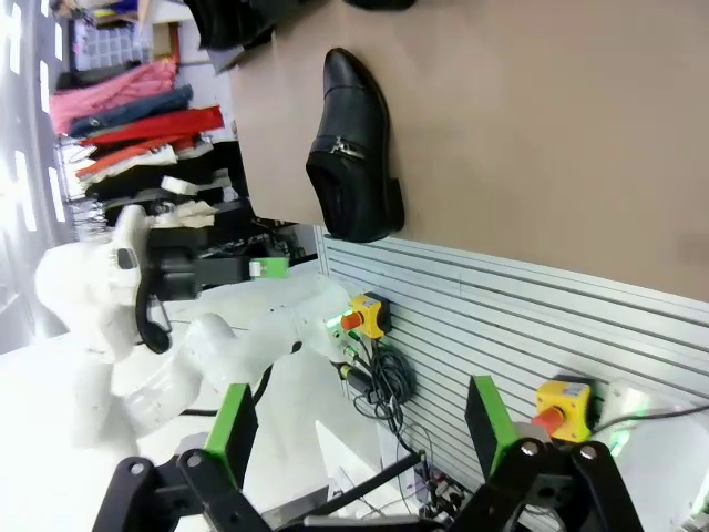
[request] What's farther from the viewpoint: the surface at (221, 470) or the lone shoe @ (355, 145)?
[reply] The lone shoe @ (355, 145).
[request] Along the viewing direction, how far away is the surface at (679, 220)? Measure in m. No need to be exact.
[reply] 0.24 m.
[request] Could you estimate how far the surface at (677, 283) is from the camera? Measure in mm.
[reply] 259 mm.
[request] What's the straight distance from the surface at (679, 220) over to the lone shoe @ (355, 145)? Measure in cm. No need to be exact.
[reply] 37 cm.
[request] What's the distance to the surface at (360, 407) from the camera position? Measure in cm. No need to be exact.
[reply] 114 cm.
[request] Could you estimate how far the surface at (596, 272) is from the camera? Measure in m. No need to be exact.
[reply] 0.32 m.
